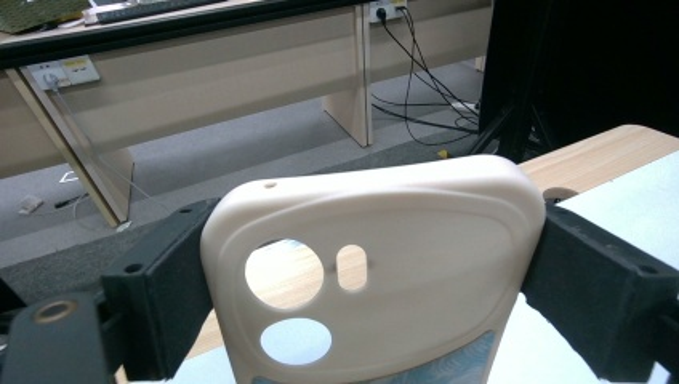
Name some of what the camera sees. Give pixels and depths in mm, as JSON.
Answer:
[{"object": "cream phone case", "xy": [415, 232], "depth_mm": 79}]

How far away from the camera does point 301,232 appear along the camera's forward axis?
0.076m

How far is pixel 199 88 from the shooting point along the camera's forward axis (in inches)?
52.97

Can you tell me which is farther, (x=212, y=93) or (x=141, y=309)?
(x=212, y=93)

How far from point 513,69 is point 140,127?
4.711ft

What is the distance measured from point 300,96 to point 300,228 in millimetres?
1522

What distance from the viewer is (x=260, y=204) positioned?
74 mm

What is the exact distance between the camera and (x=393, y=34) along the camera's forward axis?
1.500 metres

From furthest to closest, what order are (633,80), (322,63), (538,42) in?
(322,63) > (538,42) > (633,80)

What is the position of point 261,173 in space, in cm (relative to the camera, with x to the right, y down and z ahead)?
(-37.9, -9.4, 171.6)

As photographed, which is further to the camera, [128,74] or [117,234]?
[117,234]

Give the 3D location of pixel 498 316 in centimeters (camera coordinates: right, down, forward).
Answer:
(4.3, 3.3, 9.2)

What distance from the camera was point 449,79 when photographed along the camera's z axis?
233.0 cm

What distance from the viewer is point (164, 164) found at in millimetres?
1890

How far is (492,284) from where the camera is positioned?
8.7cm

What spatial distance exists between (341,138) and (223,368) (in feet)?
5.499

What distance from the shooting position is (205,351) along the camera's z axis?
12.10 inches

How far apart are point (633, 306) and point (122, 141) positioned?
1.598 m
